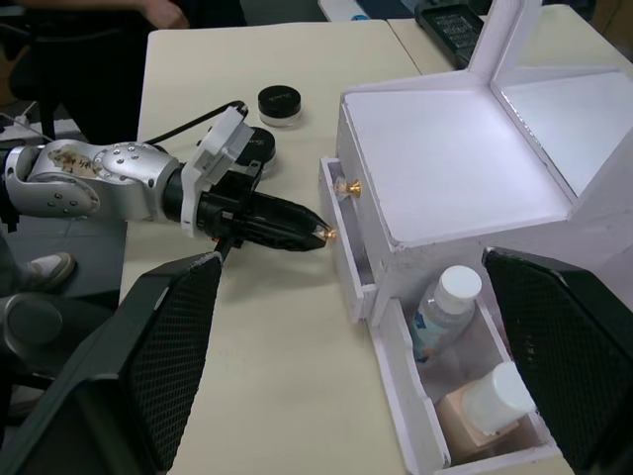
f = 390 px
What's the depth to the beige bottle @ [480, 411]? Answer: 19.6 cm.
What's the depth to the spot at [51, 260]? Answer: 112.4 cm.
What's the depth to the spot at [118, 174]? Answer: 30.4 cm.
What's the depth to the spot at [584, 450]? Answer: 6.7 cm.
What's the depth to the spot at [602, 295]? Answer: 6.9 cm.
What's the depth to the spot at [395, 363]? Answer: 27.6 cm.
